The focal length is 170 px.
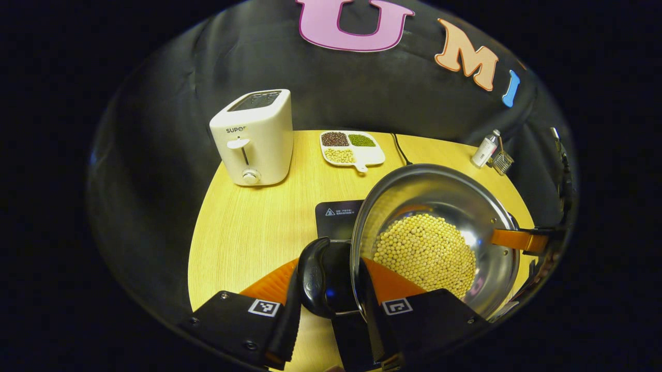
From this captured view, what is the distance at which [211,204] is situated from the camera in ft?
0.85

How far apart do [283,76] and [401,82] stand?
0.32 metres

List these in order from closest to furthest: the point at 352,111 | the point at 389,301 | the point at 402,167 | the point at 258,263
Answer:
the point at 389,301 < the point at 402,167 < the point at 258,263 < the point at 352,111

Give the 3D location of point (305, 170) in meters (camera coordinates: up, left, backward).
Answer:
(0.046, 0.056, -0.345)

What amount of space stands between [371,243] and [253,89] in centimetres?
49.0

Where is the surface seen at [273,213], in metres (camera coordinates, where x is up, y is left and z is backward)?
(-0.046, 0.100, -0.268)

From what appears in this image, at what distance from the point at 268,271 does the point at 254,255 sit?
0.119 feet

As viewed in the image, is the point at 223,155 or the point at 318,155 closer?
the point at 223,155

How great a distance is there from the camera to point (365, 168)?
345 millimetres

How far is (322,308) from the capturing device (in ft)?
0.27

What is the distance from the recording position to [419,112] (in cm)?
42.7

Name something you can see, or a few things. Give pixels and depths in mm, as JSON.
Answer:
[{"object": "steel pot", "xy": [445, 196], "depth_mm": 201}, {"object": "white toaster", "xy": [253, 137], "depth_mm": 213}, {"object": "black induction cooktop", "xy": [336, 214], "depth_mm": 230}]

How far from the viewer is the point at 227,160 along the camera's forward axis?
0.24 meters

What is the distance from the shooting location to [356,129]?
49.4cm

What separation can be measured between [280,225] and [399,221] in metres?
0.18

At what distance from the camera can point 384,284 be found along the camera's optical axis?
0.09 meters

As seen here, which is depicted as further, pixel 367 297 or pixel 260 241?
pixel 260 241

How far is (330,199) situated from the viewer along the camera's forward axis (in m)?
0.30
